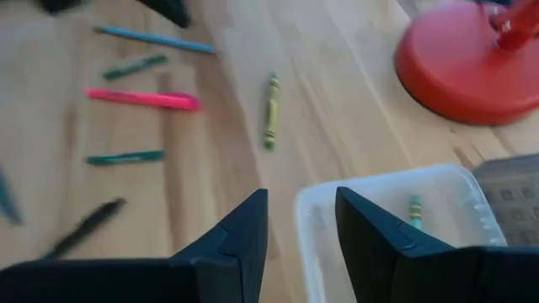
Looking at the picture, is the pen at (150, 156) down or up from the thin yellow-green pencil at (274, 85)? Just say which.
(a) up (b) down
Answer: b
In the frame, are the gripper jaws left or right of the thin yellow-green pencil at (274, 85)?
(a) left (b) right
Answer: b
Seen from the wrist camera, is moving the thin yellow-green pencil at (274, 85) toward the pen at (150, 156) a move to the right or to the left?
(a) right (b) left
Answer: b
